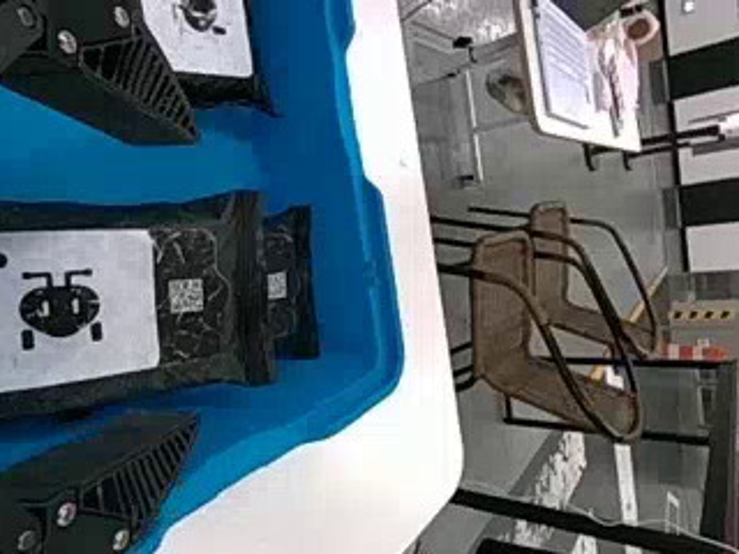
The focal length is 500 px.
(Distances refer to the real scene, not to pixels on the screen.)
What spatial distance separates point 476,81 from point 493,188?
0.497 m

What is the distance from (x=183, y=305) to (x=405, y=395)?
0.871ft

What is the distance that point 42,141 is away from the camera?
219 mm

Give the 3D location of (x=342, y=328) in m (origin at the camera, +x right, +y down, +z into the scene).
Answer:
(-0.016, 0.031, 0.303)

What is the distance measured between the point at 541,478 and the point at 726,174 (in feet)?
20.019

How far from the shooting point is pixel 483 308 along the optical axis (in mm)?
1324

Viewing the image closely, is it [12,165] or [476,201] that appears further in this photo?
[476,201]

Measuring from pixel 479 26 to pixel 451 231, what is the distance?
1094 millimetres

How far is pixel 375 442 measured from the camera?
0.408 metres

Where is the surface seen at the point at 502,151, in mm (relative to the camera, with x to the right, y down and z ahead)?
(678, -644, 2545)

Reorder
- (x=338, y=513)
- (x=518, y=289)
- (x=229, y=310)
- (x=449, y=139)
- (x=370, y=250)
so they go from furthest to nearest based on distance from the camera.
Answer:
(x=449, y=139)
(x=518, y=289)
(x=338, y=513)
(x=370, y=250)
(x=229, y=310)

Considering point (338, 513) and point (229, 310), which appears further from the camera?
point (338, 513)

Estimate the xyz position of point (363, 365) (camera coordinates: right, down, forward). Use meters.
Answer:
(-0.003, 0.052, 0.293)

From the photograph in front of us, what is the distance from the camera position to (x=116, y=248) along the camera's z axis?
202 millimetres

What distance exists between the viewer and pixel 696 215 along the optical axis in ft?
22.401

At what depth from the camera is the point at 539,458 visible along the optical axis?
8.669ft

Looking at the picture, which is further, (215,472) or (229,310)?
(229,310)

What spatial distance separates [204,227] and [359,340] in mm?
116

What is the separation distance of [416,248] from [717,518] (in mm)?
1060

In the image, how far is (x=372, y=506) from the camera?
0.399m

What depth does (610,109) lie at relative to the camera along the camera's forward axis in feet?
4.638

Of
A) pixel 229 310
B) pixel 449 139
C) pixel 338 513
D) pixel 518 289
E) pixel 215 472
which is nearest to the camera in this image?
pixel 215 472

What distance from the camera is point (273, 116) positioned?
30.0cm
